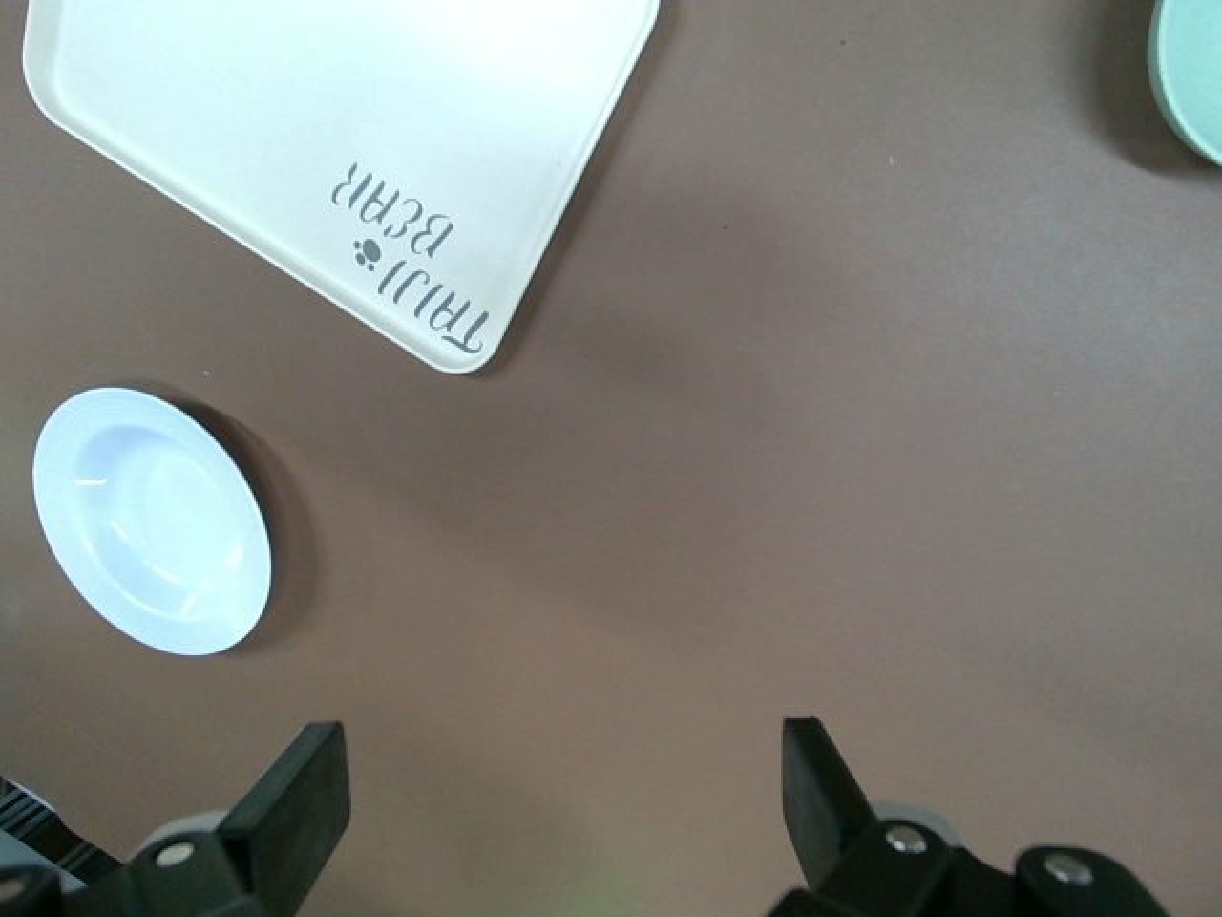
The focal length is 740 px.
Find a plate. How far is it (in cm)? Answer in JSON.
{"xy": [153, 522], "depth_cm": 58.8}
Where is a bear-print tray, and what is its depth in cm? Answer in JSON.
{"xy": [289, 136], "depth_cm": 46.8}
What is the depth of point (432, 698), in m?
0.578
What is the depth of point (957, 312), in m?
0.393
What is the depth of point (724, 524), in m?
0.466
